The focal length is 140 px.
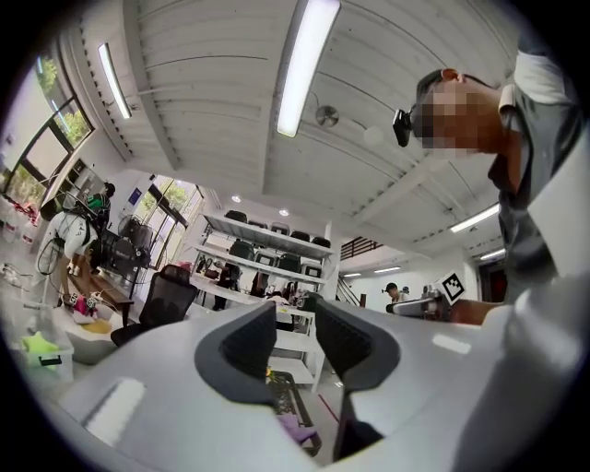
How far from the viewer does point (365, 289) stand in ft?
18.708

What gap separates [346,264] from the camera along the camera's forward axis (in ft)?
20.148

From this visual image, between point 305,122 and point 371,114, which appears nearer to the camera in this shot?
point 371,114

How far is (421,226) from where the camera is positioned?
244.8 centimetres

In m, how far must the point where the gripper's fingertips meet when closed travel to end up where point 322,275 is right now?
1.896

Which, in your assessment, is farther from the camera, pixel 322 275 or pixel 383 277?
pixel 383 277

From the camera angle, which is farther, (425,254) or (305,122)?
(425,254)

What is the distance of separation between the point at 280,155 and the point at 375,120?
1295 millimetres

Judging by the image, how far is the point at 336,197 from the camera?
2.404m

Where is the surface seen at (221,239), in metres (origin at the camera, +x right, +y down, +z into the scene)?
(-4.219, 0.311, 7.060)

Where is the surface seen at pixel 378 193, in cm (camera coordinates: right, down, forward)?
(132.4, -67.0, 205.6)

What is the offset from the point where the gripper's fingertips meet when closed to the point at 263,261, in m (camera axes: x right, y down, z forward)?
(-0.468, 0.312, 1.657)

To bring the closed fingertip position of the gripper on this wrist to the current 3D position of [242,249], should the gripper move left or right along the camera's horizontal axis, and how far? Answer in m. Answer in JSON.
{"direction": "left", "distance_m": 0.714}

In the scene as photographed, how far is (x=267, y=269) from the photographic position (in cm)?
154.5

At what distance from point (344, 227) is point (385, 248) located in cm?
271.3

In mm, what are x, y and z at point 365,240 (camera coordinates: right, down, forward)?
(2755, 269, 5345)

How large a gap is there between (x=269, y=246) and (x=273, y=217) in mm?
4631

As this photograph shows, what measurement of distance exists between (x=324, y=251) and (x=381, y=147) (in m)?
1.521

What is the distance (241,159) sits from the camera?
2.004 m

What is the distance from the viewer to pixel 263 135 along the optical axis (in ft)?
4.472

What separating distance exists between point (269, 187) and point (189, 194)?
604.9 cm

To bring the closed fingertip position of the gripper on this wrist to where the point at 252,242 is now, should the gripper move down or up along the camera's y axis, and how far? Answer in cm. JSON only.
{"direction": "down", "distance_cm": 10.5}

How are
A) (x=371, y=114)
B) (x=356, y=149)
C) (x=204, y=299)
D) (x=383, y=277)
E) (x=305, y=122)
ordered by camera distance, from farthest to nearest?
(x=383, y=277), (x=204, y=299), (x=356, y=149), (x=305, y=122), (x=371, y=114)

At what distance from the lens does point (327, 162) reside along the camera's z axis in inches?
70.29

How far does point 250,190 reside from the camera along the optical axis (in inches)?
96.42

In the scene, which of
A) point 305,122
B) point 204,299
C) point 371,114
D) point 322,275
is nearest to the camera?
point 371,114

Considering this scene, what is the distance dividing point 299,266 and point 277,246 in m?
0.551
